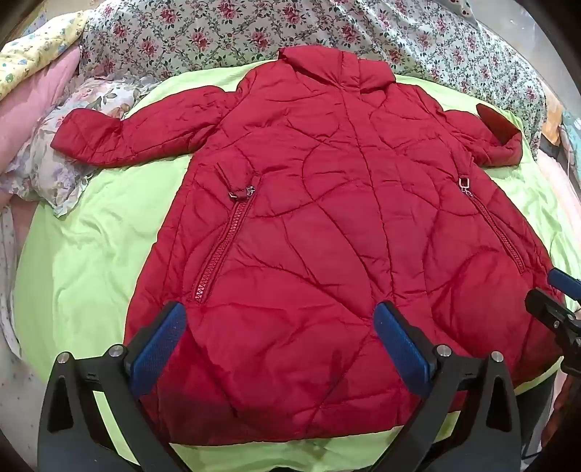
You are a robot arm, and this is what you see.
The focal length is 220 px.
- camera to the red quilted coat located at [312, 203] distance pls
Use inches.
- The red quilted coat located at [312, 203] sits about 9.3 inches away.
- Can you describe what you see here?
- A red quilted jacket with zippered pockets is spread out on a light green cloth, with patterned fabrics around it and black gripper jaws with blue pads in the foreground.
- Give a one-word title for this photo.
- Jacket
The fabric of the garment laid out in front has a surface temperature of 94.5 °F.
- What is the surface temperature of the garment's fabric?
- 94.5 °F
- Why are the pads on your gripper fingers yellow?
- They aren't yellow; the pads are blue.
